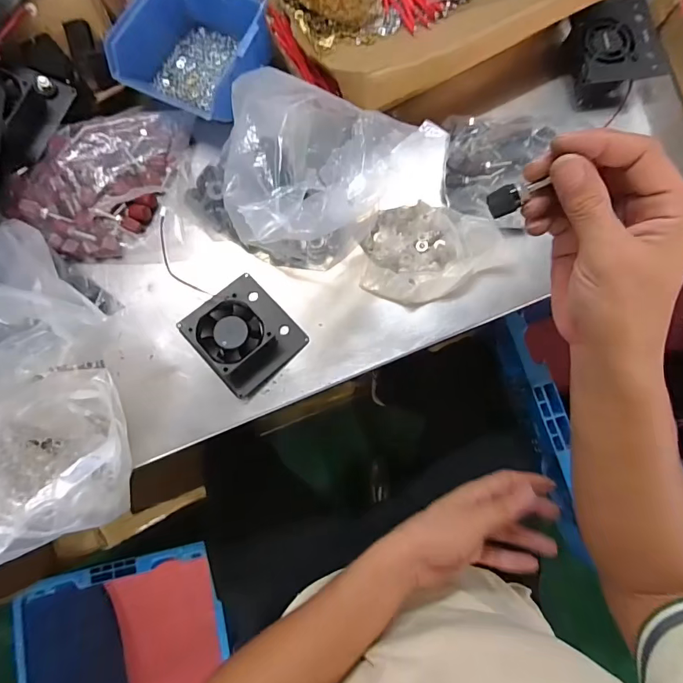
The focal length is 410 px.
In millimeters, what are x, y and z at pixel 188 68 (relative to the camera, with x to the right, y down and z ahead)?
(-171, -306, 473)

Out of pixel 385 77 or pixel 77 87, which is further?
pixel 77 87

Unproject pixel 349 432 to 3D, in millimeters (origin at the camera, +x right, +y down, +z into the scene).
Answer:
(22, 239, 1085)

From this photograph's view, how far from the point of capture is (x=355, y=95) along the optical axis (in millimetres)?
391

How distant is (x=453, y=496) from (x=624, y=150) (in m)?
0.292

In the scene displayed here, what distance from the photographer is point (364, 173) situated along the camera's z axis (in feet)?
1.101

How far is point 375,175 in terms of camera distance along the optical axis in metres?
0.337

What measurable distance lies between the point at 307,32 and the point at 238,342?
0.357 metres

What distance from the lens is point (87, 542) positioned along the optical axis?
0.874 metres

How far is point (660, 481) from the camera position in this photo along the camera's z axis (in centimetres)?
27.4

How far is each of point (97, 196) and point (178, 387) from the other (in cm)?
20.2

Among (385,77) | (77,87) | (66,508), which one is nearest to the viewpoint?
(66,508)

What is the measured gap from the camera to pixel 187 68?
1.550 ft

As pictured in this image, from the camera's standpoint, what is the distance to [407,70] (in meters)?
0.382

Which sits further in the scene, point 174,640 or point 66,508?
point 174,640

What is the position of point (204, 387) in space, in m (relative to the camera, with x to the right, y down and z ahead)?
(-0.134, 0.045, 0.413)

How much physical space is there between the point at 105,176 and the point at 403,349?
0.342 meters

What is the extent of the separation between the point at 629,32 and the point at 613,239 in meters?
0.389

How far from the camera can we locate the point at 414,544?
1.191 feet

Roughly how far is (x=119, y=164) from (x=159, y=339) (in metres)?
0.183

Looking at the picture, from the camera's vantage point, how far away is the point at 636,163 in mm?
204

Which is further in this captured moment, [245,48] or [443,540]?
[245,48]

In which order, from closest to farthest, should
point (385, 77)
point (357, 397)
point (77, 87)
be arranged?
1. point (385, 77)
2. point (77, 87)
3. point (357, 397)
